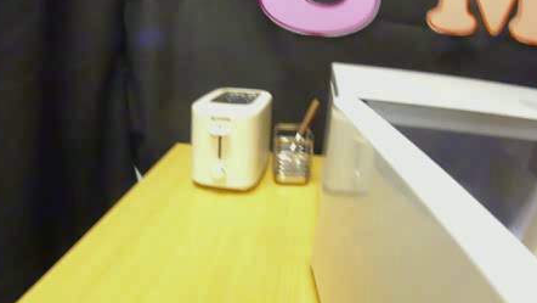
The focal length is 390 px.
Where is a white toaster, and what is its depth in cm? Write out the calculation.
Location: (231, 112)
Edges: (191, 137), (268, 140)
Apparent span = √((268 − 191)² + (140 − 137)²) = 77 px
Real span ≈ 13.0 cm
Depth = focal length × real span ÷ apparent span = 390 × 13.0 ÷ 77 = 65.8 cm
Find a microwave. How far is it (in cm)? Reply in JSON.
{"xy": [452, 258], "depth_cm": 15.3}
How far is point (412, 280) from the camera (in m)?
0.19
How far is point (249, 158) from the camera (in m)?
0.64
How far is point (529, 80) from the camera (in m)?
0.64
